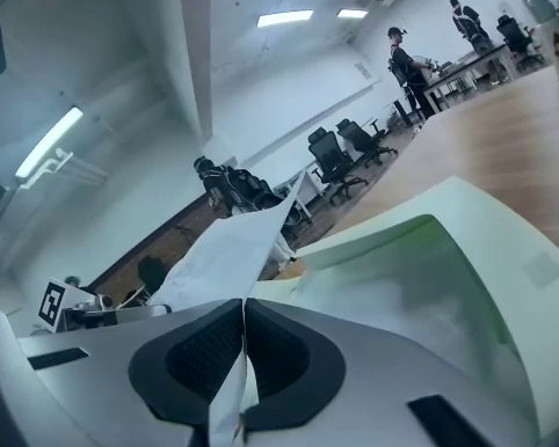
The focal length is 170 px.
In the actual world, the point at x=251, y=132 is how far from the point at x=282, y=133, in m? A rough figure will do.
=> Roughly 0.6 metres
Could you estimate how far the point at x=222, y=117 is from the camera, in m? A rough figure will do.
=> Roughly 2.7 metres
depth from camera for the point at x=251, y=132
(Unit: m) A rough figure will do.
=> Roughly 2.9 metres
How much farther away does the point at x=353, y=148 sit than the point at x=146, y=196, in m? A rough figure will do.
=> Roughly 1.1 metres
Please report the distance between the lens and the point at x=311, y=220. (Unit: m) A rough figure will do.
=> Roughly 2.7 metres
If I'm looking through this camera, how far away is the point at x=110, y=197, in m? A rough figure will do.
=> Roughly 2.1 metres
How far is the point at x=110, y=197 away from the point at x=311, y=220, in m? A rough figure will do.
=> Roughly 3.4 metres
